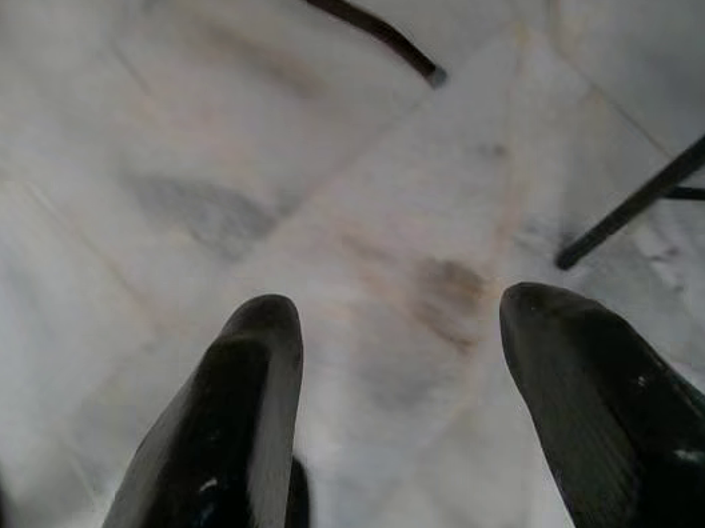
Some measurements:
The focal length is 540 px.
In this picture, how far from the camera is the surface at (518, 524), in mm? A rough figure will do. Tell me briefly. Around 651mm.
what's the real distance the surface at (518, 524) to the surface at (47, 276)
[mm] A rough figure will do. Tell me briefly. Close to 640mm.
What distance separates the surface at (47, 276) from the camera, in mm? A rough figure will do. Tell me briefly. 639mm or so.
